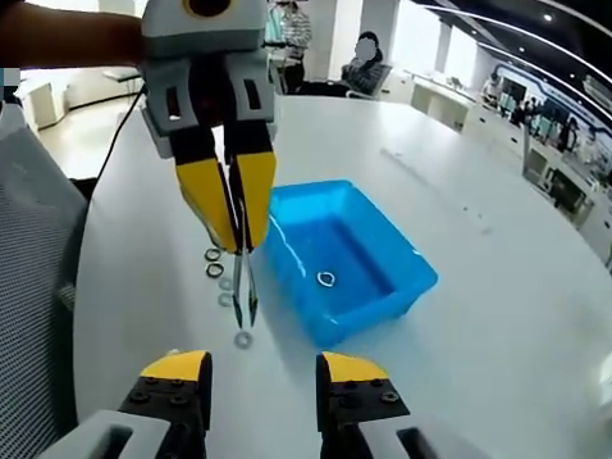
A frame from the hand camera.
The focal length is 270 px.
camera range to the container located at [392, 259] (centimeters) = 27.0
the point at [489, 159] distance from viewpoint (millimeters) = 778
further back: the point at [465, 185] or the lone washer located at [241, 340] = point at [465, 185]
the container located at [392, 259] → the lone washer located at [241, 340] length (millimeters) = 167
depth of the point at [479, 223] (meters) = 0.418
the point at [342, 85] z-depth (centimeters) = 217.9
